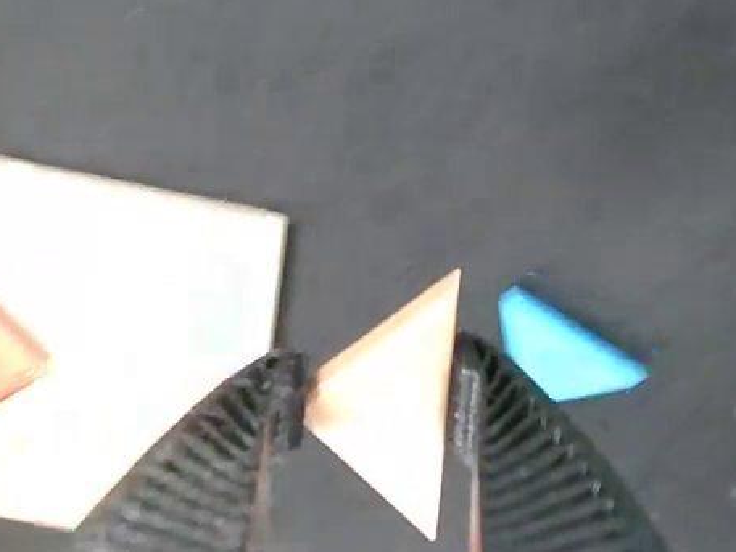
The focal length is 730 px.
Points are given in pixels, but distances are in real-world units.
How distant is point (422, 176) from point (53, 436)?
0.481 ft

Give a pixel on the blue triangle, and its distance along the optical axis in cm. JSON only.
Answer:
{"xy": [567, 350], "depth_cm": 20.4}

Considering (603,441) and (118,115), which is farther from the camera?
(603,441)

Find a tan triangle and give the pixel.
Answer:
(387,404)

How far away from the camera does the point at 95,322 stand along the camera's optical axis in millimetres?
222

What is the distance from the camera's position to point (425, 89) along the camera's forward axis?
0.183 meters

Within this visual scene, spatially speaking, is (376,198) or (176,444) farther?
(376,198)

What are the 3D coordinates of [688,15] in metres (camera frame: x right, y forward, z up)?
(0.076, 0.170, 0.062)

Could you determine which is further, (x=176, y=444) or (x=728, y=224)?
(x=728, y=224)

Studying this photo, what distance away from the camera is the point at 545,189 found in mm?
191

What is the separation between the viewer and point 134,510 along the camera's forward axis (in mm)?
90

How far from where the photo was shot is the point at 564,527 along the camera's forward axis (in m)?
0.086

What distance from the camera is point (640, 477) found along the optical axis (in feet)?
0.754

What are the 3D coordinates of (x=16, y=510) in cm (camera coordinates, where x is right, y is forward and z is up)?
(-11.9, 25.8, -8.0)

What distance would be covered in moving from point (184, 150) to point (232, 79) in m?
0.024

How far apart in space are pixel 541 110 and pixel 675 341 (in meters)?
0.080

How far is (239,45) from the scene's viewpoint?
184 mm

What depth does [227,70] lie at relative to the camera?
18.7cm

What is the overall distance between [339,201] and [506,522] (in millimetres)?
124
